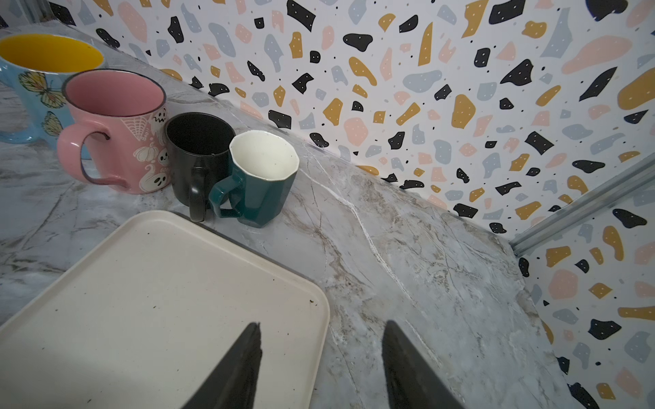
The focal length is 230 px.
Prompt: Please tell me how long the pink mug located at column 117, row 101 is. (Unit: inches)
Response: Around 5.1 inches.

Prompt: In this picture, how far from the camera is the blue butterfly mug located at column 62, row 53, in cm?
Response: Around 28.2 centimeters.

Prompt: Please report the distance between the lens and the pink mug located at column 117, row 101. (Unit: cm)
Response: Around 28.3 centimeters.

